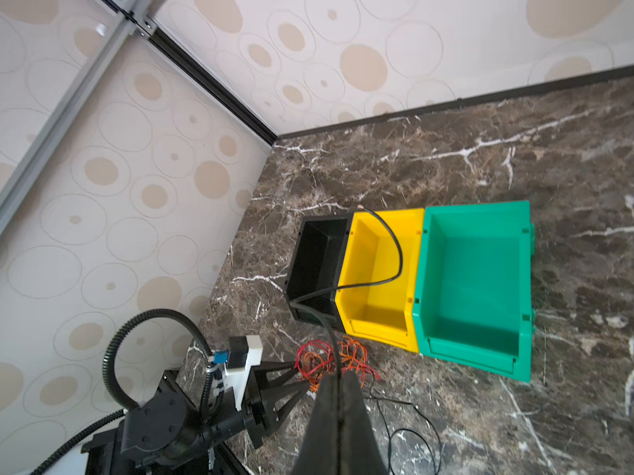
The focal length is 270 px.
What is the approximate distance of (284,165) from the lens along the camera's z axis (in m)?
0.79

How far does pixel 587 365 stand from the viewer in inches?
10.20

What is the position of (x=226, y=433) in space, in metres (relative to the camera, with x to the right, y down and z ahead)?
(-0.121, 0.252, 0.378)

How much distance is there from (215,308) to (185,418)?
0.43 metres

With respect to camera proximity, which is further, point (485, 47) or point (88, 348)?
point (88, 348)

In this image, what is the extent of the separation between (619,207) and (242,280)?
707 millimetres

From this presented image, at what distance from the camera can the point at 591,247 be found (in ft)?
0.94

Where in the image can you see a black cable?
(400, 260)

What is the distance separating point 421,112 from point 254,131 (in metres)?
0.54

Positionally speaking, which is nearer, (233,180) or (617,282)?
(617,282)

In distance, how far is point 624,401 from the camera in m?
0.23

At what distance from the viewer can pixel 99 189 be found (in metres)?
0.65

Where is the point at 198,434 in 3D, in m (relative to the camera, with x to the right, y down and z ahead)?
(-0.148, 0.234, 0.353)

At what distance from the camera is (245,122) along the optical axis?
85.6 cm

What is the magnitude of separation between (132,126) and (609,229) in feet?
2.98

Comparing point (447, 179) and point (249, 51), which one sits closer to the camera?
point (447, 179)

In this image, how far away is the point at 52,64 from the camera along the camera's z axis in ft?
1.90

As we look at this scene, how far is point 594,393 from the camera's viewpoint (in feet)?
0.82
